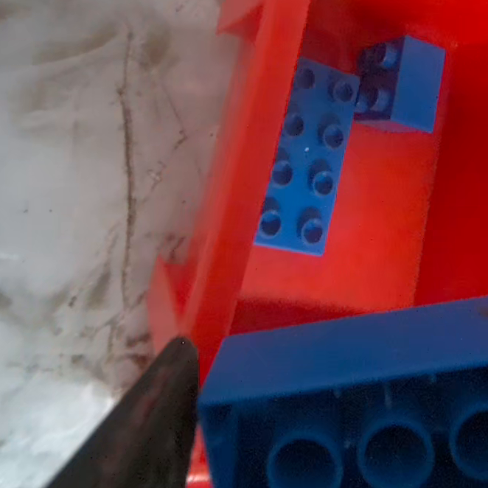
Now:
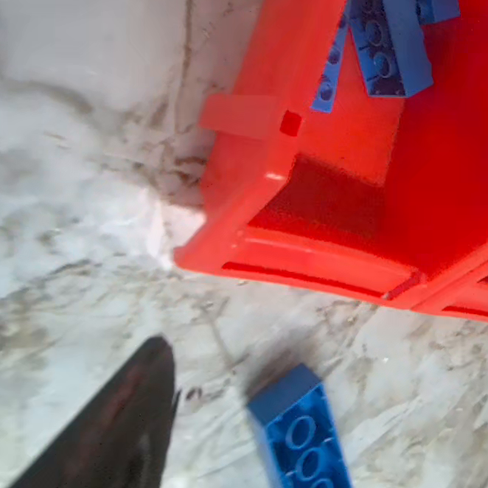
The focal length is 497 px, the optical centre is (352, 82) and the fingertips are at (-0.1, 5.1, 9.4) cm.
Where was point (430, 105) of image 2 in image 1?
[457, 216]
